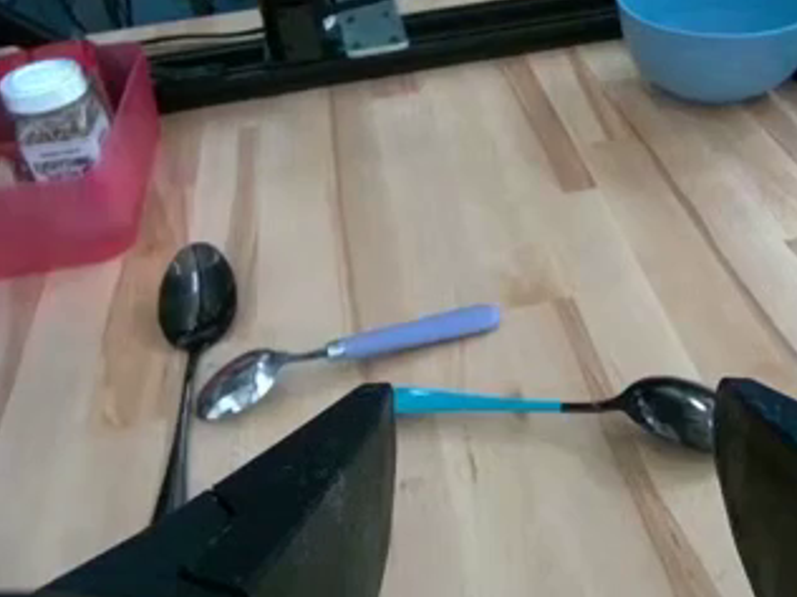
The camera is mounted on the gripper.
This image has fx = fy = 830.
(1) To slide the blue handle at 462,321 horizontally in the image until it touches the teal-handled spoon at 664,404, which way does the blue handle at 462,321 move, left or right?
[1] left
[2] right
Solution: 2
(2) Taking image rows numbered from the bottom, is the row of the jar at 54,102 minus the row of the blue handle at 462,321 negative or positive?
[1] positive
[2] negative
Solution: 1
(3) Would pulling the teal-handled spoon at 664,404 toward the blue handle at 462,321 mean dragging it to the right in the image?
[1] no
[2] yes
Solution: 1
(4) To stop the teal handle at 417,401 from being pushed sideways into the jar at 54,102, which side of the teal handle at 417,401 should a stopper go on, left or right, as the camera sees it?
[1] right
[2] left
Solution: 2
